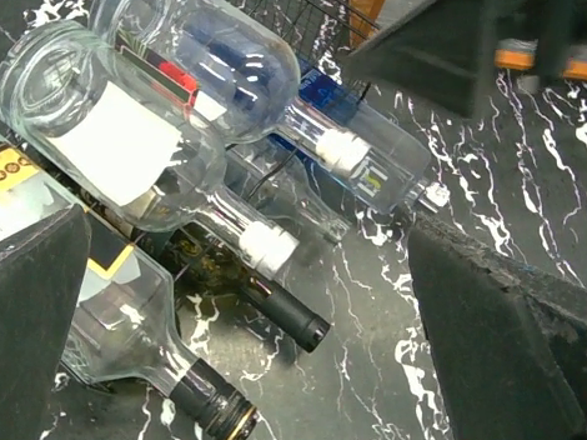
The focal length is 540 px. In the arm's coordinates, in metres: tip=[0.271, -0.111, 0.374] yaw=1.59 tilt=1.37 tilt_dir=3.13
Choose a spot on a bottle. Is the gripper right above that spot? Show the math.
Bottle: pixel (81, 101)
Where the gripper would land: (190, 370)
Gap right in the image: about -0.097 m
Gap up in the image: about 0.168 m
Image right, in the arm's axes = (cos(yaw), sin(yaw)) = (cos(1.59), sin(1.59)) = (-0.019, 1.000)
Image up, in the arm's axes = (-sin(yaw), cos(yaw)) = (-1.000, -0.019)
Move = gap right * image right + gap up * image up = -0.097 * (-0.019, 1.000) + 0.168 * (-1.000, -0.019) = (-0.166, -0.100) m
Target = tip + move = (0.271, -0.111) + (-0.166, -0.100) = (0.105, -0.211) m
Distance to move = sqrt((-0.166)^2 + (-0.100)^2) = 0.194 m
Lined up (within 0.02 m)? 0.194 >= 0.02, so no
